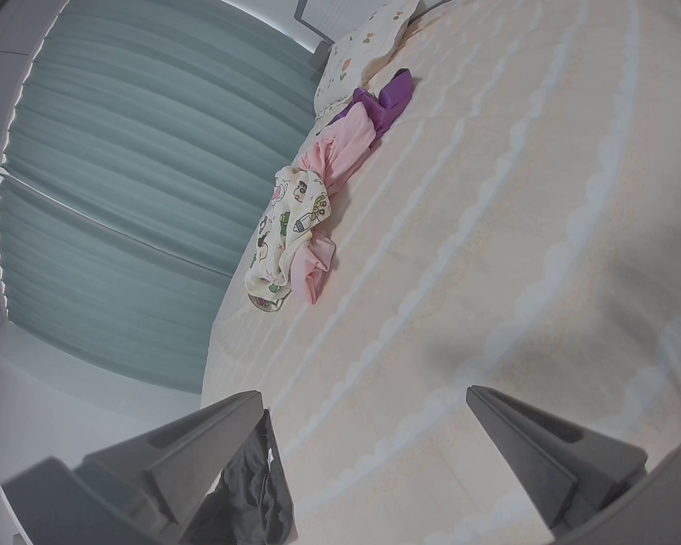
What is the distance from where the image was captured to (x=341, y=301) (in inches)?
10.38

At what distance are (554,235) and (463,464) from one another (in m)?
0.146

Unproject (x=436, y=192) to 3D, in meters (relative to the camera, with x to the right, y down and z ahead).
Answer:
(0.091, -0.078, 0.199)

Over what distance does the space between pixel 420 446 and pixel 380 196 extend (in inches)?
10.52

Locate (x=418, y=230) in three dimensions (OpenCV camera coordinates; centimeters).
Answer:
(7.2, -4.0, 20.2)

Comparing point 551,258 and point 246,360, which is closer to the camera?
point 551,258

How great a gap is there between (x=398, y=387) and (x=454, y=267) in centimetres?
9.9

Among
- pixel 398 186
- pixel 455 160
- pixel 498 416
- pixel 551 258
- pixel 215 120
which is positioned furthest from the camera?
pixel 215 120

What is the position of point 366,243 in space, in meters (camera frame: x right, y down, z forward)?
(0.030, -0.034, 0.265)

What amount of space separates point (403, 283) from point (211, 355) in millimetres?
1262

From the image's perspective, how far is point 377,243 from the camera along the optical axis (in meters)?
0.248

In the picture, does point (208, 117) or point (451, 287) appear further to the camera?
point (208, 117)

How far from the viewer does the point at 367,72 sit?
53.0cm

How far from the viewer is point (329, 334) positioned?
0.259m

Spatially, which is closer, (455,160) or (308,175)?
(455,160)

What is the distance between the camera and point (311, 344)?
0.282 meters

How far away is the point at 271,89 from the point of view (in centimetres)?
122.3

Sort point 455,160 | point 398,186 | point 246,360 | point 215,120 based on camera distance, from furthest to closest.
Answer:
1. point 215,120
2. point 246,360
3. point 398,186
4. point 455,160

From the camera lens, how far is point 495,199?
0.142 m

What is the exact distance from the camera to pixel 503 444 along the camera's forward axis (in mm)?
53

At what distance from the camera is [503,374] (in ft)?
0.328

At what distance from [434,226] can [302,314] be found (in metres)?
0.231

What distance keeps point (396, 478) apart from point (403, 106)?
476 mm
